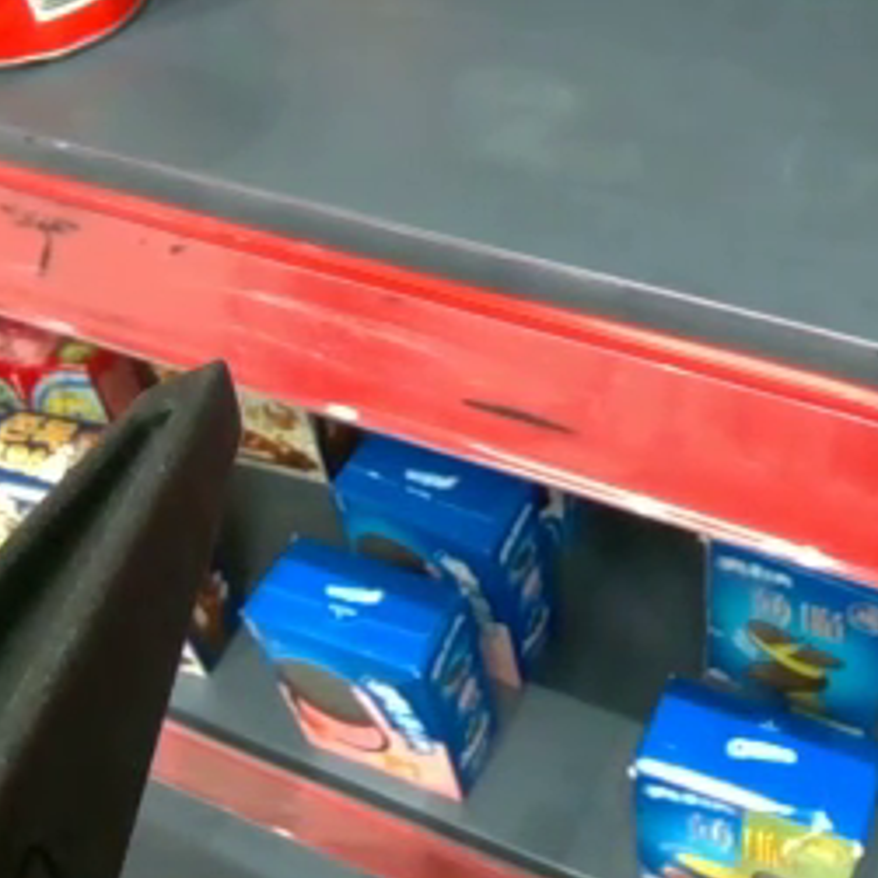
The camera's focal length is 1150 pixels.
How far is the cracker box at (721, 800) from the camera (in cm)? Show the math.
Actual size: about 9.6 cm
Edges: (631, 770), (863, 848)
Apparent size = sqrt((863 - 631)^2 + (848 - 770)^2) = 245 px
Depth = focal length * actual size / apparent size = 1150 * 9.6 / 245 = 45.1 cm
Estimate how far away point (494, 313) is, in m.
0.248
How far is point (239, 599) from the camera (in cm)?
67.6
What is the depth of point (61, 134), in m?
0.293
